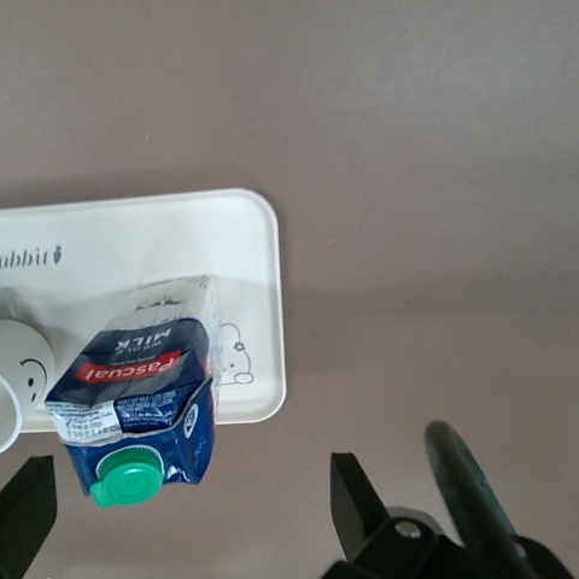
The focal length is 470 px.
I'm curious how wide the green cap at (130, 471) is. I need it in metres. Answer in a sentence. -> A gripper closing on the green cap at (130, 471) needs an opening of about 0.029 metres.
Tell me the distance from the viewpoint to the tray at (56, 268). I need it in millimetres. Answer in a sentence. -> The camera is separated from the tray at (56, 268) by 415 millimetres.
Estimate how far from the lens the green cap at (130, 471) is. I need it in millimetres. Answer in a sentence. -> The estimated depth of the green cap at (130, 471) from the camera is 215 millimetres.
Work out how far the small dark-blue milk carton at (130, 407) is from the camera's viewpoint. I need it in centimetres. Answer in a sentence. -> The z-distance from the camera to the small dark-blue milk carton at (130, 407) is 22.1 centimetres.
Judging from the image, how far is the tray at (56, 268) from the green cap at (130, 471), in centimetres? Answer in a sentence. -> From the tray at (56, 268) to the green cap at (130, 471) it is 24.8 centimetres.
